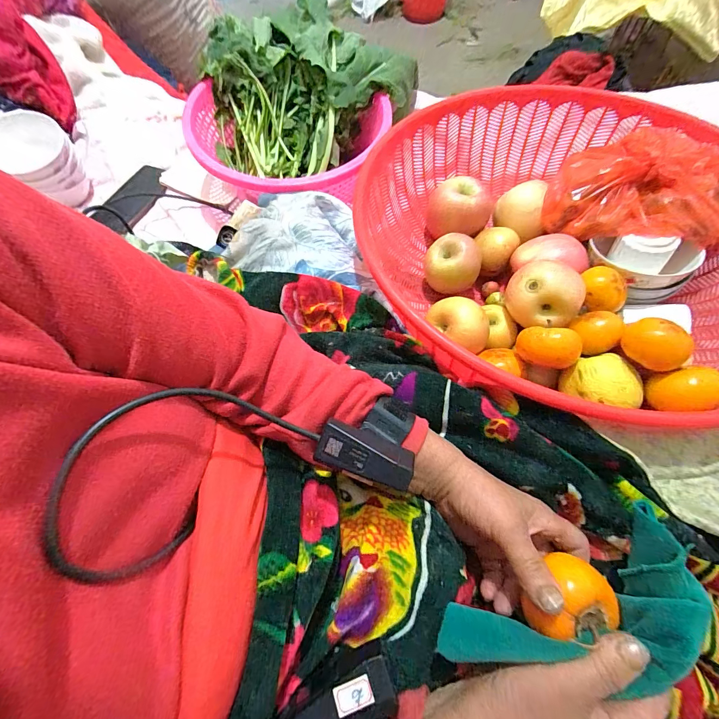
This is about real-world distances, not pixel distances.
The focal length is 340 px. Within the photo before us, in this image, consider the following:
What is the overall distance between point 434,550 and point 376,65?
67.7 centimetres

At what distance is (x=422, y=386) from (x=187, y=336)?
20.1cm

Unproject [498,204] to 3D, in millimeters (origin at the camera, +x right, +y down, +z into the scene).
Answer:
(221, -246, 546)

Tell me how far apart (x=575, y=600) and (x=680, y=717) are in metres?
0.125

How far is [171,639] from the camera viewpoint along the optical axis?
0.184m

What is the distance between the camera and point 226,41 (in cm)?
52.4

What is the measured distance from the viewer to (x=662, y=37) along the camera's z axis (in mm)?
1201

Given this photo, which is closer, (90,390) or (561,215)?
(90,390)

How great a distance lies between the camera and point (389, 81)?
0.559 meters

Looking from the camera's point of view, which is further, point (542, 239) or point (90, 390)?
point (542, 239)

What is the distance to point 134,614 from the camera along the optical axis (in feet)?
0.598

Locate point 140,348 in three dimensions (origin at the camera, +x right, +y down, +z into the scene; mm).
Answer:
(-131, -6, 205)

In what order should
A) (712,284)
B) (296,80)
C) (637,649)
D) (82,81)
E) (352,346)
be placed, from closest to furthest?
(637,649) → (352,346) → (712,284) → (296,80) → (82,81)

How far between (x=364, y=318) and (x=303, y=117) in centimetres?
40.3

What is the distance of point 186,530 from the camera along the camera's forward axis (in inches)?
8.83

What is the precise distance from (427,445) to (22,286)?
26.4 centimetres

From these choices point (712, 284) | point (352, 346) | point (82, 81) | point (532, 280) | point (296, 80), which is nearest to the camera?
point (352, 346)

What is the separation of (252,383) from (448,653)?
22.7 centimetres

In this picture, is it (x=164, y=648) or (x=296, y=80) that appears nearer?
(x=164, y=648)

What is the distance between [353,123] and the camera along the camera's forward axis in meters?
0.555

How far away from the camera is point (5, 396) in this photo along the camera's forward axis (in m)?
0.144

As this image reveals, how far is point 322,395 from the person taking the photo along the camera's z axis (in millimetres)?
275

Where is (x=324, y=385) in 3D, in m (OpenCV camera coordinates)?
(-0.028, 0.021, 0.278)
